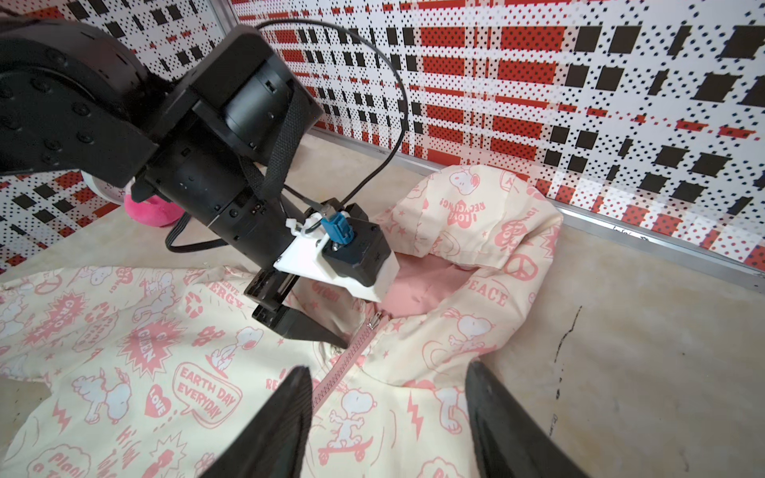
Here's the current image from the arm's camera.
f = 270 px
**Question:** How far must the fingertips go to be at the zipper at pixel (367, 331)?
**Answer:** The zipper at pixel (367, 331) is 7.3 inches away.

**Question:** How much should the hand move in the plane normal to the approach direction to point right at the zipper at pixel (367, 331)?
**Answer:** Go 0.8 inches left and 4.6 inches down.

